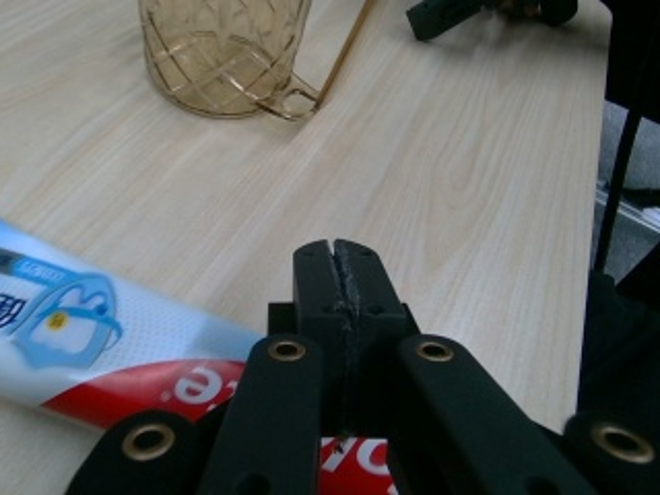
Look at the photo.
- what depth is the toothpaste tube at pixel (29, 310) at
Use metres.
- Roughly 0.118 metres
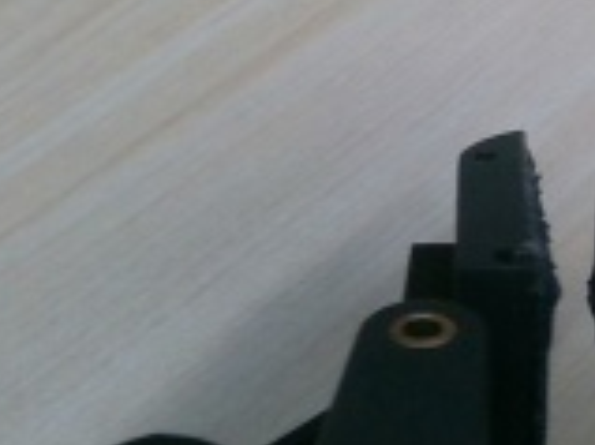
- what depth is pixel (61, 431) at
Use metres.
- Roughly 0.130 metres
